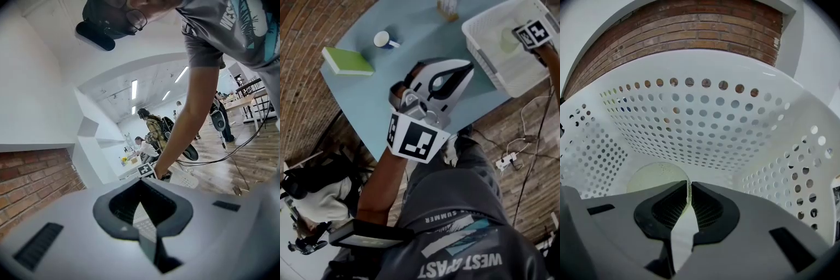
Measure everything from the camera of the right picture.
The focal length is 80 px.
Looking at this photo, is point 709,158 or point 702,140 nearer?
point 702,140

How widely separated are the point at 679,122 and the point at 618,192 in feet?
0.78

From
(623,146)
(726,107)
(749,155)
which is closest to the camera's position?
(726,107)

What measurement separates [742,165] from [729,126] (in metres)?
0.11

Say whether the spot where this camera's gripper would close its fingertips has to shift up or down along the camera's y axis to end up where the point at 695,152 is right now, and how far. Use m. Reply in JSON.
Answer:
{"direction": "up", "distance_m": 0.032}

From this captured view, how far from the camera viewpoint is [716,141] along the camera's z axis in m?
0.12

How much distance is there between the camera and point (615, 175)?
133mm

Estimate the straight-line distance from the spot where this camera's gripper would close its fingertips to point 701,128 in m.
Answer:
0.07

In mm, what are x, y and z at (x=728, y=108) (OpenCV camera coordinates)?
(31, -34, 86)

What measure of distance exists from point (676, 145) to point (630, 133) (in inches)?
4.09

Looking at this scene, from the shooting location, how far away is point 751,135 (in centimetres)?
10.8

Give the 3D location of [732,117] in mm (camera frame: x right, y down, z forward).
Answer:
(38, -26, 93)

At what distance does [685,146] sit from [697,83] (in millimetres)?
101

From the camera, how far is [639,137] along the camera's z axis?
5.55 inches

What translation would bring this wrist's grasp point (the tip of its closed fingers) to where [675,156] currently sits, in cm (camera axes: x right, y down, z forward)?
(-3.1, -1.7, 7.0)

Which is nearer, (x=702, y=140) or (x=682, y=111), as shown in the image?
(x=682, y=111)

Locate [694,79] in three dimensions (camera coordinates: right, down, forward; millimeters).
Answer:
(-4, -58, 68)

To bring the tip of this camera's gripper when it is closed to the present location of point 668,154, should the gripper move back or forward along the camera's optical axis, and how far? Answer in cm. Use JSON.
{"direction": "forward", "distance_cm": 6.5}

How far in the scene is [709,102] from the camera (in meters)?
0.09

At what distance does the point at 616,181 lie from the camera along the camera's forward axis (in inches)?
5.28

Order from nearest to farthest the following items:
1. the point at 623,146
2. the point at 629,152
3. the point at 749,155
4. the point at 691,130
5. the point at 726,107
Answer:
1. the point at 726,107
2. the point at 691,130
3. the point at 749,155
4. the point at 623,146
5. the point at 629,152

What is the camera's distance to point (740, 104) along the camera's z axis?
0.267 ft

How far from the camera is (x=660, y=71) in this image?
0.06m

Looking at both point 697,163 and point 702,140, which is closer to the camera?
point 702,140

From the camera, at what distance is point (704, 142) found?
0.13 m

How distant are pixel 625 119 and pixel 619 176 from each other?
159mm

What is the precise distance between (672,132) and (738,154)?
0.385ft
